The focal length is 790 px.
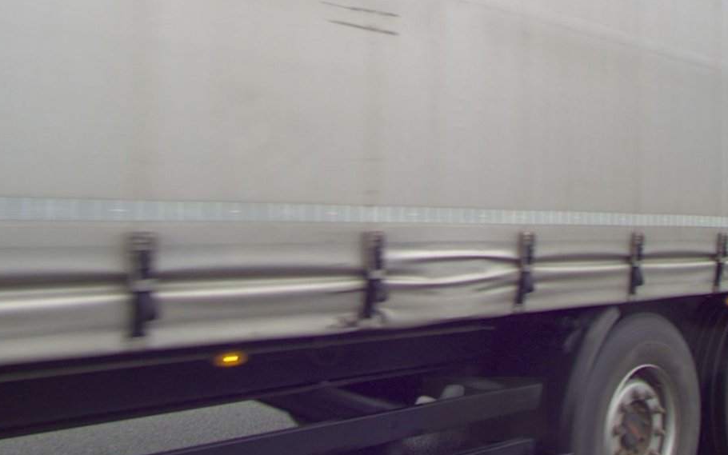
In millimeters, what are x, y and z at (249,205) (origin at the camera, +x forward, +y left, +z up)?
(2155, 305, 58)

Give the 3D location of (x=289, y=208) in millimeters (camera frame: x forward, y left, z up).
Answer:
(2202, 203, 52)

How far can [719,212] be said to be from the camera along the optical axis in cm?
371

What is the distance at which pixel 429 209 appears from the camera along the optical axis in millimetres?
2493

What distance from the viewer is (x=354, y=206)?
2321 mm

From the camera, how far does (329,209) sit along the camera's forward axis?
7.48 feet

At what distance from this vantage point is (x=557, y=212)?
2.92 meters

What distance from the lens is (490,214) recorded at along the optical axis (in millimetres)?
2661

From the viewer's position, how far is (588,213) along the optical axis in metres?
3.03

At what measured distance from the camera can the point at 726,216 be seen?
3755mm

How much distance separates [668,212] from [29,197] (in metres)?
2.64

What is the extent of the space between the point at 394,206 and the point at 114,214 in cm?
83

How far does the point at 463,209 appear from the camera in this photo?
8.46 ft

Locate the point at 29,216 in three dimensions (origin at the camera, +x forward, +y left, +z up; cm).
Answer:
(185, 76, 3)
